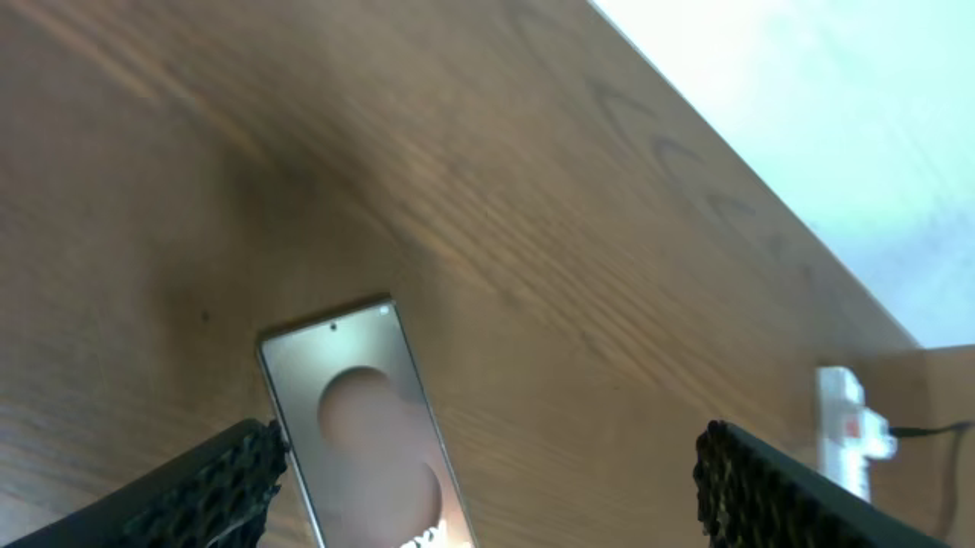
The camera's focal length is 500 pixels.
Ignoring sideways offset, the phone is ahead of the fingertips along the gripper's pointing direction by 113 millimeters.
The arm's lateral step to align the jaws with the phone is 59 millimeters left.
From the hand camera's perspective, the phone is offset from the gripper centerline by 139 millimeters down.
